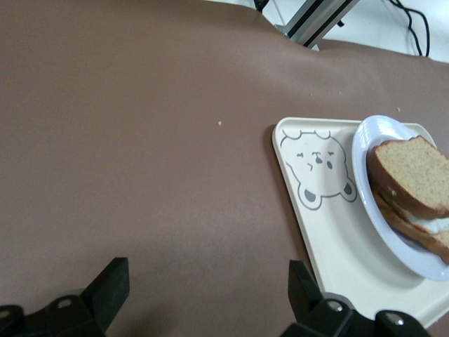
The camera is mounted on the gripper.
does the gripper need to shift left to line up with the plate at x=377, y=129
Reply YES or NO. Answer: NO
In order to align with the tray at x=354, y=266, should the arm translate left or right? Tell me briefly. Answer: Right!
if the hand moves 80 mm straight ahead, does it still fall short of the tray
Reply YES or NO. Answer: YES
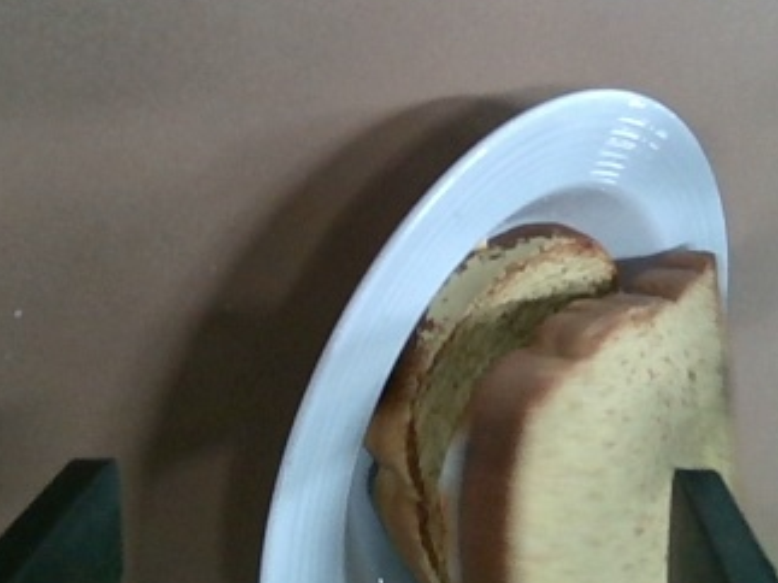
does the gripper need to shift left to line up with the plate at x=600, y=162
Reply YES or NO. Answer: NO
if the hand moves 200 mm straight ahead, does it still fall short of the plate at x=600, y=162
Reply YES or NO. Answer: NO
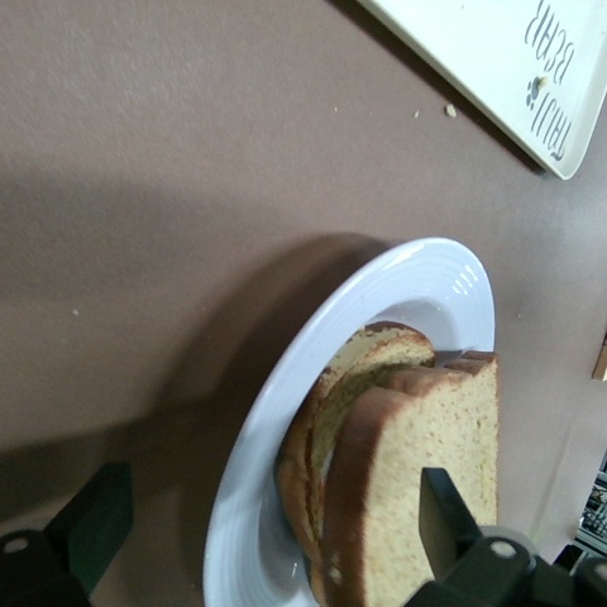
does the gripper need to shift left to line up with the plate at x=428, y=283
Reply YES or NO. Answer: NO
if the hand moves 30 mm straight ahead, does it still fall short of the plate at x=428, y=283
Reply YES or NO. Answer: YES
